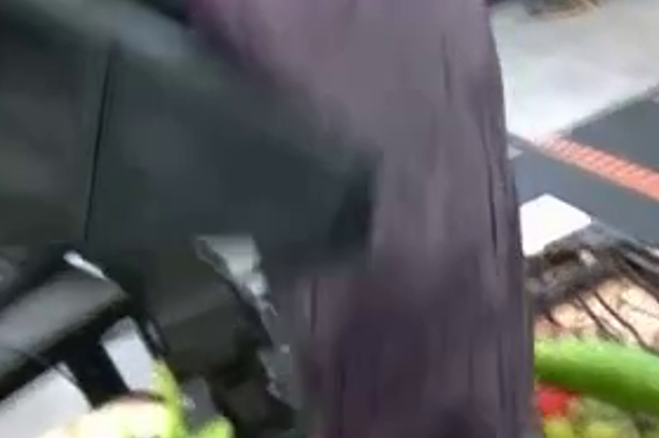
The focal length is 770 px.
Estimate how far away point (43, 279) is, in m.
0.939
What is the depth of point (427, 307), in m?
0.083
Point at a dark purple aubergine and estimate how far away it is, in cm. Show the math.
Position in the image: (337, 3)
Opposite edges: (294, 341), (521, 286)
Span in pixels = √((521 - 294)² + (341 - 286)²) = 234 px
Real span ≈ 2.6 cm
Distance = focal length × real span / span in pixels = 770 × 2.6 / 234 = 8.6 cm
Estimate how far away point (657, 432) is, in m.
0.472
